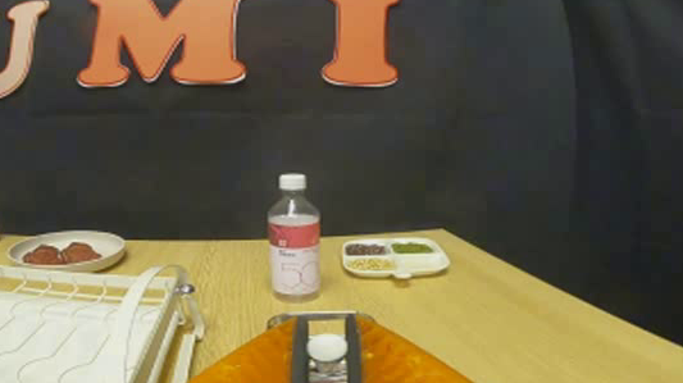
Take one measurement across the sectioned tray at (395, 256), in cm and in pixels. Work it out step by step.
Physical size ≈ 16.4 cm
Edge pixels: (341, 258), (449, 258)
Apparent size = 449 - 341 = 108 px
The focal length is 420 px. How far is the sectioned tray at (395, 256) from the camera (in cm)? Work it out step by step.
Distance = focal length * physical size / apparent size = 420 * 16.4 / 108 = 63.8 cm
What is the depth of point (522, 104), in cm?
81.5
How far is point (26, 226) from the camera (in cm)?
74.0
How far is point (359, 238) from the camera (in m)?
0.772
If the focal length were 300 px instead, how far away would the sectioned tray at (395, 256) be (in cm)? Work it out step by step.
Distance = focal length * physical size / apparent size = 300 * 16.4 / 108 = 45.6 cm
